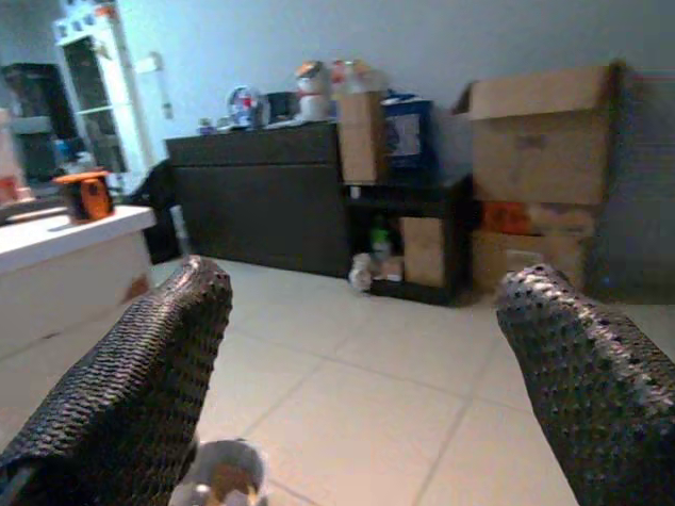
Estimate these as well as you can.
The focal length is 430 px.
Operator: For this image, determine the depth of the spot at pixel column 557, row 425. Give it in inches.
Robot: About 3.0 inches.
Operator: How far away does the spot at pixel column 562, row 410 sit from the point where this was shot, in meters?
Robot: About 0.075 meters.
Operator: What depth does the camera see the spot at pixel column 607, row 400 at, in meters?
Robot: About 0.065 meters.
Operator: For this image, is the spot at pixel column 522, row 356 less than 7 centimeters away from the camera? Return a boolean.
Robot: False
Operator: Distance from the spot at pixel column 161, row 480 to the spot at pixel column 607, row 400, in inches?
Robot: About 2.7 inches.
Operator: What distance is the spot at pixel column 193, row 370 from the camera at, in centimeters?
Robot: About 7.3 centimeters.
